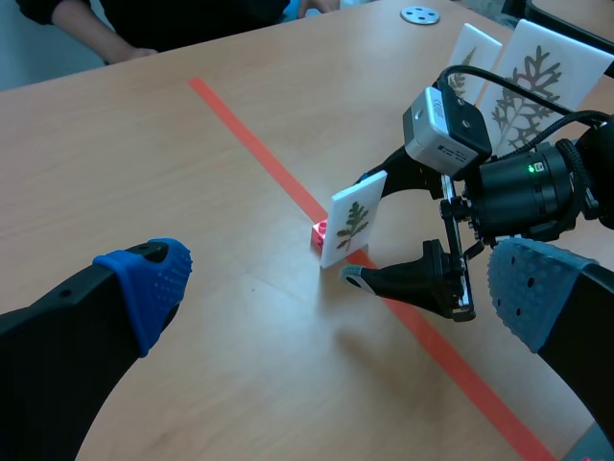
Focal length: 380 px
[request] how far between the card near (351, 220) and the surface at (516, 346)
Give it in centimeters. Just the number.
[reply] 17.7
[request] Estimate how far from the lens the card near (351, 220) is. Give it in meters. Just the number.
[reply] 0.318
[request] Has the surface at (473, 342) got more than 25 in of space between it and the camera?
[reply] No
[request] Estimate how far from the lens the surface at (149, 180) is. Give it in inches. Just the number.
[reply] 16.2
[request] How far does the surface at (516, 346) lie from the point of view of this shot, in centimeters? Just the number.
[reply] 31.8
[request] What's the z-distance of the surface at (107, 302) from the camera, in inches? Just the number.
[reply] 3.2
